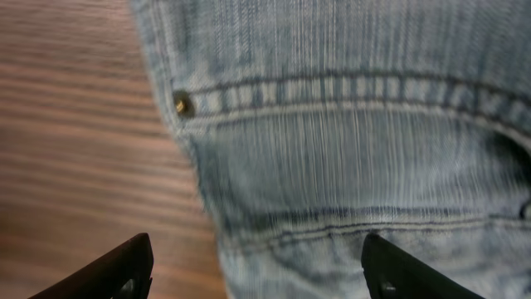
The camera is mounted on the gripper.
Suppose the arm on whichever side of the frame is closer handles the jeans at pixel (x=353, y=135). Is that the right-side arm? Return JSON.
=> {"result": "yes"}
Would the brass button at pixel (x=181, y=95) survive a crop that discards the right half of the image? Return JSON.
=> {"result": "yes"}
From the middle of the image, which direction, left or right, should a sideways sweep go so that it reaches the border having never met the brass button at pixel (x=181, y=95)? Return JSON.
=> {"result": "right"}
